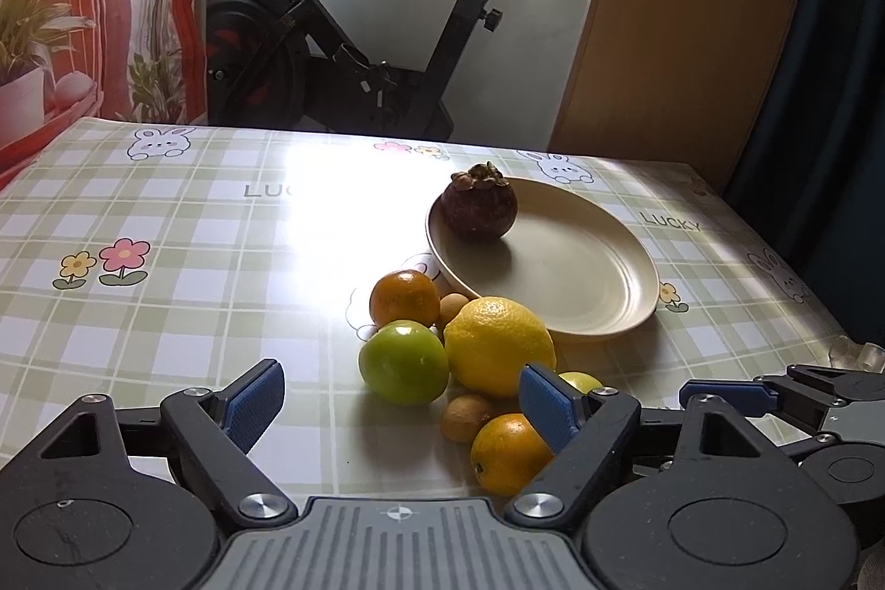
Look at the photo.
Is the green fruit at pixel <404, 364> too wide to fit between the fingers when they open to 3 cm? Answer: yep
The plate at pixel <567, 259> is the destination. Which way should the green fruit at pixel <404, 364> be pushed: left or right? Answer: right
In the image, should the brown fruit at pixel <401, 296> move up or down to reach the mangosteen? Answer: up
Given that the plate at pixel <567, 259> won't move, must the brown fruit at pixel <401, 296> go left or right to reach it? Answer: right
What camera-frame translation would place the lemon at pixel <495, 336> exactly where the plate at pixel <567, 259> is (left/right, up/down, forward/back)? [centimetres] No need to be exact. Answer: 9 cm to the right, 4 cm up, 13 cm forward
